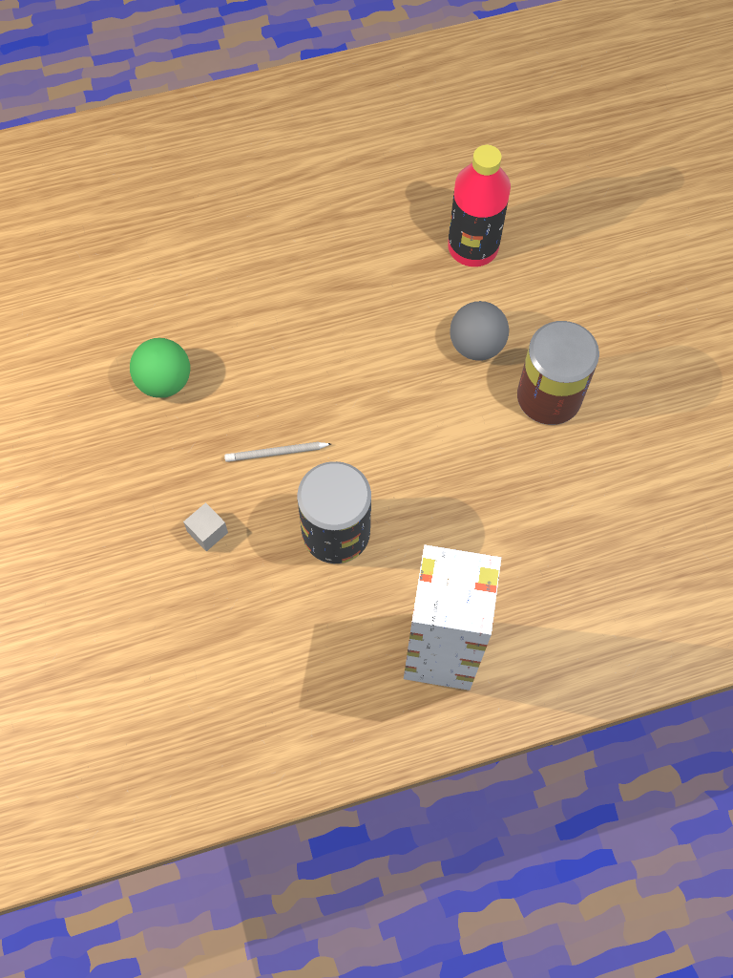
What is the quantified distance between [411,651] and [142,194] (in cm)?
68.9

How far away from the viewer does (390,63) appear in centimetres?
152.9

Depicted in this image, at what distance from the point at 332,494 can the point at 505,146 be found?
567mm

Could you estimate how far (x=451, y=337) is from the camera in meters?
1.333

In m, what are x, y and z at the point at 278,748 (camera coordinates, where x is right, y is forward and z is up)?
(-0.089, 1.191, -0.261)

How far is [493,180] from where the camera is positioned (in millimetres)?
1287

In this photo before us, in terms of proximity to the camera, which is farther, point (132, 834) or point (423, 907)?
point (423, 907)

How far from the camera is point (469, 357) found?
4.381ft

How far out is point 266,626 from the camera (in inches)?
48.80

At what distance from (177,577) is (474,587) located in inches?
14.62

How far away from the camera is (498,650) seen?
1.231 metres

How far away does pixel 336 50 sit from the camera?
8.055 feet

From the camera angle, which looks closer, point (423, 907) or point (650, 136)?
point (650, 136)

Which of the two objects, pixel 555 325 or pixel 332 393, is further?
pixel 332 393

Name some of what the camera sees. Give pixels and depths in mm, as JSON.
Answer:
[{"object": "block", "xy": [205, 526], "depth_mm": 1248}, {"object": "bottle", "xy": [479, 209], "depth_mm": 1307}]

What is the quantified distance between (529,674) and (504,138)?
0.683 meters

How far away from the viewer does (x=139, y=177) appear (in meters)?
1.458

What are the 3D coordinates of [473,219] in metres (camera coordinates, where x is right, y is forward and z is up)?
(0.120, 1.325, 0.302)
